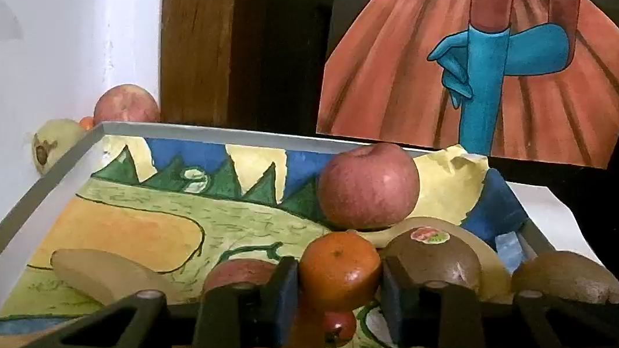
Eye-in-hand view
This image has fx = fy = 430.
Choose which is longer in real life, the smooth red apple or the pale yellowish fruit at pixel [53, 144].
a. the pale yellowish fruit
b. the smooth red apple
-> b
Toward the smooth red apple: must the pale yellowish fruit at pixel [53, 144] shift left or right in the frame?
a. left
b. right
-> b
